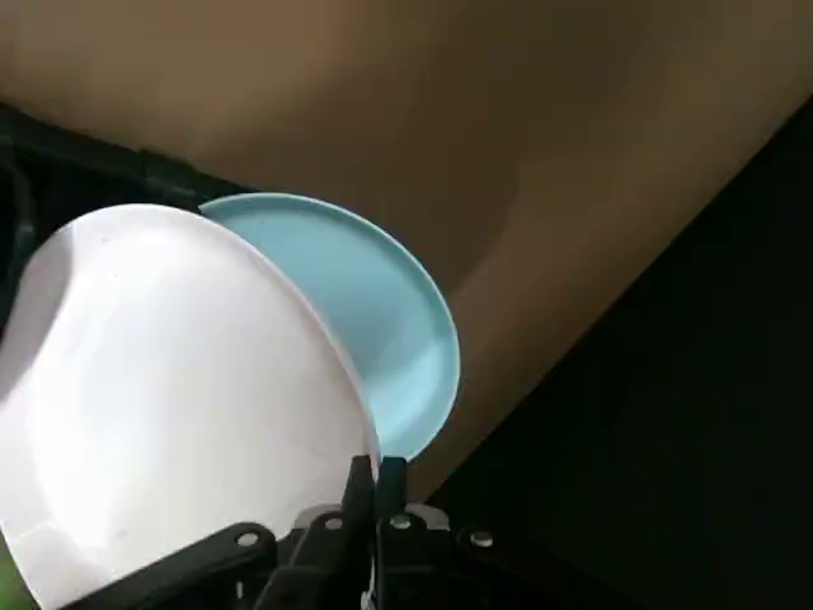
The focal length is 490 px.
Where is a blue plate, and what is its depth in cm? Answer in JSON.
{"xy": [376, 329], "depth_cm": 28.0}
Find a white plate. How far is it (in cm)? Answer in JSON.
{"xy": [178, 394], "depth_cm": 18.2}
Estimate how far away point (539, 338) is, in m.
0.580
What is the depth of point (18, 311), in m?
0.191
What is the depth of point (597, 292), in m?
0.573
